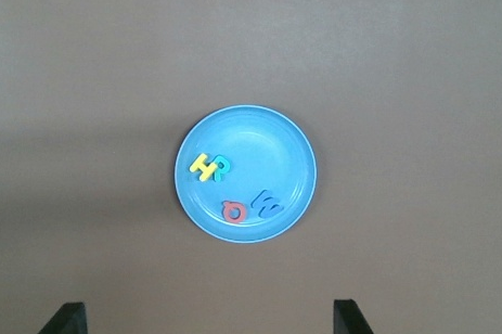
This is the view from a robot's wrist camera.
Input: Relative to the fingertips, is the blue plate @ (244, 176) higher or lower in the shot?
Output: Higher
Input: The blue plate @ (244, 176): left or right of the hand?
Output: Right
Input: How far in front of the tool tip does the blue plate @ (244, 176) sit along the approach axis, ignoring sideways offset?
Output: 44.1 cm
